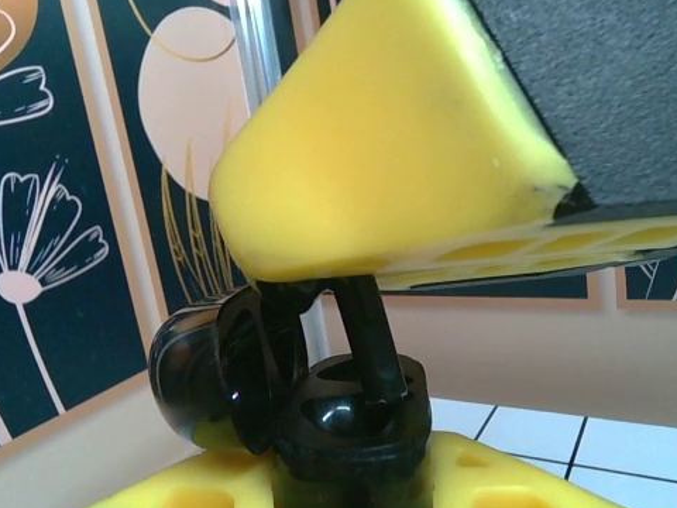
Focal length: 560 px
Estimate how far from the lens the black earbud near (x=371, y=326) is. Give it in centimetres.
7.5 centimetres

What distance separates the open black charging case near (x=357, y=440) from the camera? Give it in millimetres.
64 millimetres

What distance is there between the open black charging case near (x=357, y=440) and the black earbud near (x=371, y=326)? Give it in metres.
0.016 metres

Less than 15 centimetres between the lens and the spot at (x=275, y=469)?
yes

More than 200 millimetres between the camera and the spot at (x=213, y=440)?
no

